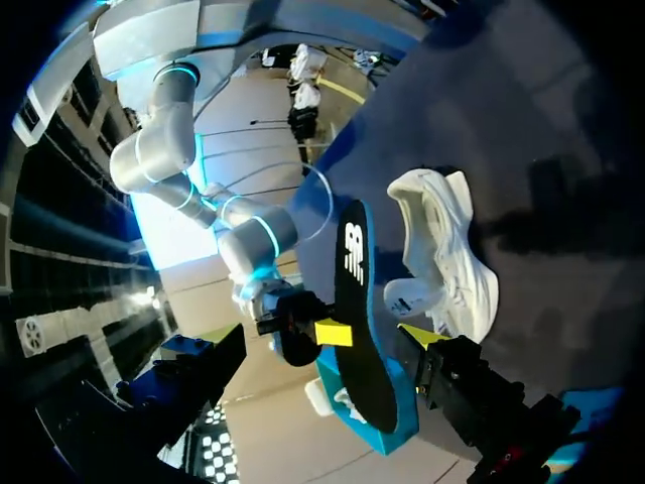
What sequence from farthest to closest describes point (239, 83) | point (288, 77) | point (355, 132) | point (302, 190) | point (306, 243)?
point (288, 77)
point (239, 83)
point (306, 243)
point (302, 190)
point (355, 132)

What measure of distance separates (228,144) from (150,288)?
5081mm

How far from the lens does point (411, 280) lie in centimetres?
26.9

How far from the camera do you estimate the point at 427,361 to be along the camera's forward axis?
64 millimetres

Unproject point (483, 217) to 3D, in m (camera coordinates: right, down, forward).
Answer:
(0.241, -0.044, 0.248)

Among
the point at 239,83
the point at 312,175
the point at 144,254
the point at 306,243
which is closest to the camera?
the point at 312,175

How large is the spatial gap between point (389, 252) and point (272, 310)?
0.297 meters

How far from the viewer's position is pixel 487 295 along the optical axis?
23.1 centimetres

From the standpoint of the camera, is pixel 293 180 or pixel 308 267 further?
pixel 293 180

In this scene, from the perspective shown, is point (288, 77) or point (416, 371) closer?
point (416, 371)

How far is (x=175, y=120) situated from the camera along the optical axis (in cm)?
27.0

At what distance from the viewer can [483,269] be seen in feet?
0.814

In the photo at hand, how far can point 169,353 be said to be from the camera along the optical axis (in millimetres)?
59

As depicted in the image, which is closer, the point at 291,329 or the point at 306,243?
the point at 291,329

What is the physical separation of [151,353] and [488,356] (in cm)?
708.6

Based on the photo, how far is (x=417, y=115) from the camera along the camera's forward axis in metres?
0.299

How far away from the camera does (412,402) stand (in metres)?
0.437

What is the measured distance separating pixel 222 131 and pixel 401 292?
8.288ft

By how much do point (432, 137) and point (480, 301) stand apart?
26.9 cm

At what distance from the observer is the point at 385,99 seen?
34.9 cm

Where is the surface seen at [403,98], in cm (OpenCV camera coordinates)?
(15.7, -28.1, 31.0)

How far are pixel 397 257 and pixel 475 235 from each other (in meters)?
0.195

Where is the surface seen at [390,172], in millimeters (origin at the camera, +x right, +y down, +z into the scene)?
(143, -152, 404)
